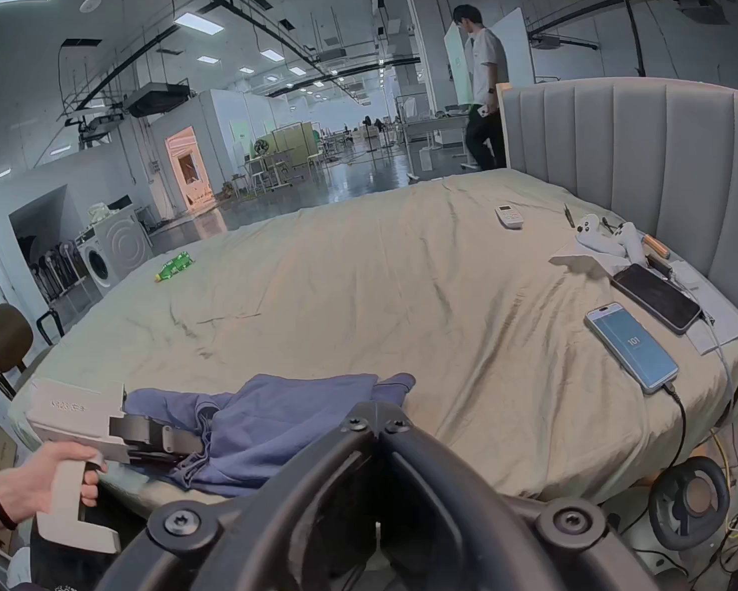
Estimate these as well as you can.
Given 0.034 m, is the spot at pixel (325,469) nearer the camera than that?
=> No.
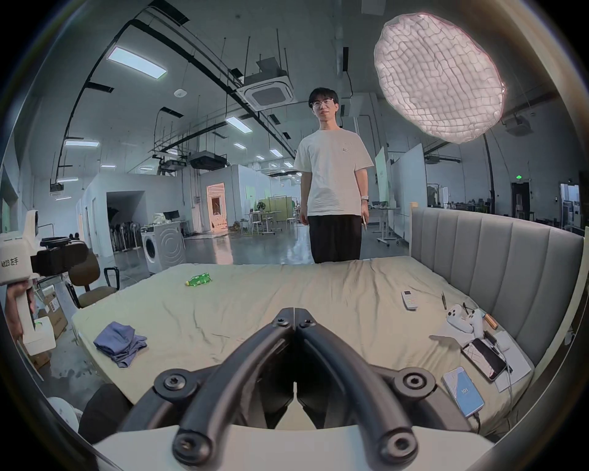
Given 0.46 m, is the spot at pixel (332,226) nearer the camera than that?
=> No.
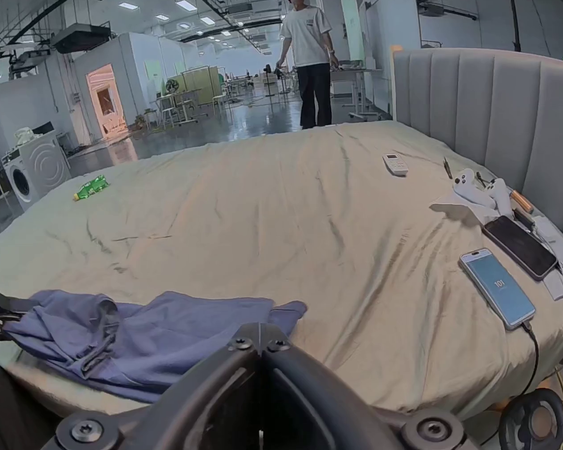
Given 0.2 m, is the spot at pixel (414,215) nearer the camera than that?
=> No.
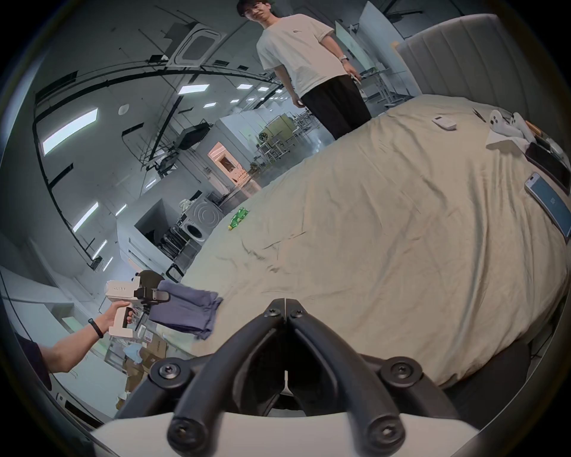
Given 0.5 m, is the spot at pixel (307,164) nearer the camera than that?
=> No.
